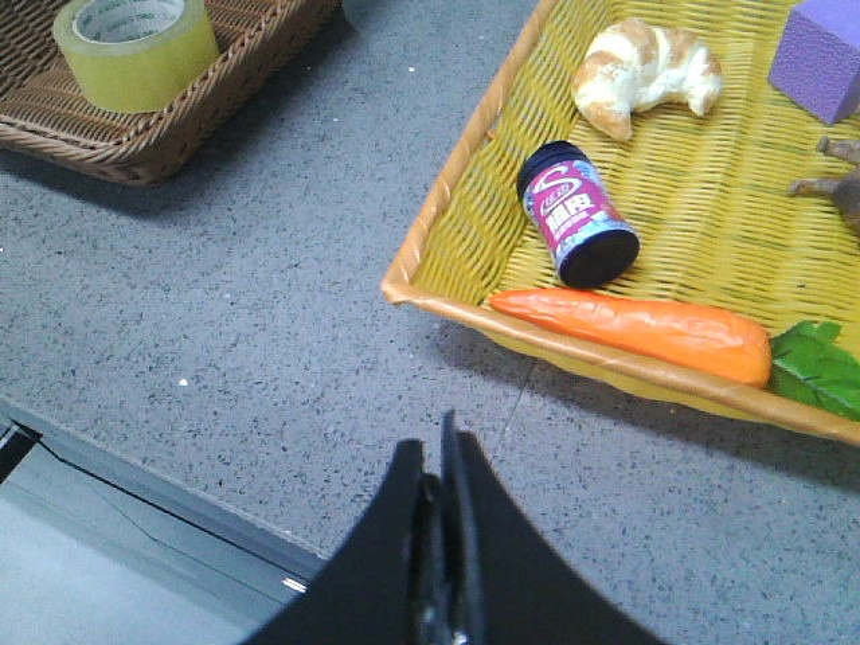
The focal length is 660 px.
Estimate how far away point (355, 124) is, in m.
0.506
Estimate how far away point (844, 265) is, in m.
0.390
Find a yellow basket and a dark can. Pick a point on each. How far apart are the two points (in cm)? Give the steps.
Yellow basket: pixel (735, 245), depth ~ 40.5 cm
Dark can: pixel (593, 245), depth ~ 35.3 cm
Offset in the image plane ~ 9.9 cm
Depth offset = 40.5 - 35.3 = 5.2 cm
Distance = sqrt(offset in the image plane**2 + depth offset**2) = sqrt(9.9**2 + 5.2**2) = 11.2 cm
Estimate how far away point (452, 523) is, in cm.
9.3
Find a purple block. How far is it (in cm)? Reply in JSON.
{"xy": [816, 63], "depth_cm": 43.9}
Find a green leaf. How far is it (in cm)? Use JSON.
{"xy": [813, 372], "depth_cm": 30.7}
